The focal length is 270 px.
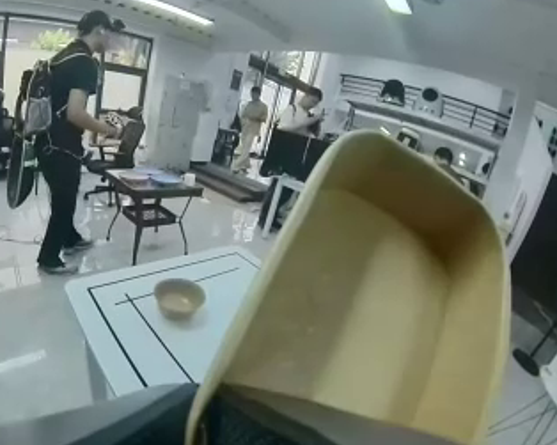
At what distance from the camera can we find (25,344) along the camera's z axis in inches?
34.61

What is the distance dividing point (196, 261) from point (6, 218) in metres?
2.611

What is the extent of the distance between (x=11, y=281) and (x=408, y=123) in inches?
170.75

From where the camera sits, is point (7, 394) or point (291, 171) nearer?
point (7, 394)

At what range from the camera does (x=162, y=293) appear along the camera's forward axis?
20.91 inches

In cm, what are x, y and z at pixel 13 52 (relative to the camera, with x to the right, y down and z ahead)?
(-377.5, -284.4, 245.2)

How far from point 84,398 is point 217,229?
2.372m

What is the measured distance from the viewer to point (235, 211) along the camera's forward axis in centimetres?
383.6

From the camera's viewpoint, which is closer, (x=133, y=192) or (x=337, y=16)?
(x=133, y=192)

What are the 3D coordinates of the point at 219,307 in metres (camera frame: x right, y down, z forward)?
(-0.137, 0.204, 0.607)

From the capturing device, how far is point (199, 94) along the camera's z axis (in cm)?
493.9

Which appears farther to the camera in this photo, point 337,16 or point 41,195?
point 337,16

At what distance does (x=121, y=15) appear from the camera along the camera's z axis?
3348 mm

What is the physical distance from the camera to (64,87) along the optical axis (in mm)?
1150

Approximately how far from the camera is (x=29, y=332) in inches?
37.45

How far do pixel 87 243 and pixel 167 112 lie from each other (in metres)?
3.456

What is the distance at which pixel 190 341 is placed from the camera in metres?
0.475

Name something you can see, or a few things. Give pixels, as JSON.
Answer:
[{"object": "container", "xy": [371, 298]}]
